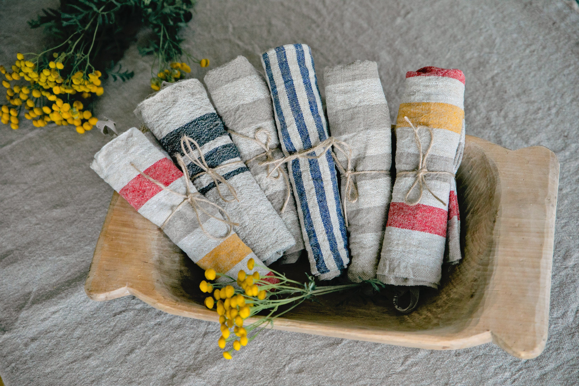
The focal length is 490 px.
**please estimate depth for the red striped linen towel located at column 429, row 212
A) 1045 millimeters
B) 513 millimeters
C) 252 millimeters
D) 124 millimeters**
B)

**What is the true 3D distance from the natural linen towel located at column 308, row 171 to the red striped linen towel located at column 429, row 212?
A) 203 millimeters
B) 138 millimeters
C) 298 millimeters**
B)

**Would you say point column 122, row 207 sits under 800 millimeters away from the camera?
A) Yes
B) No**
A)

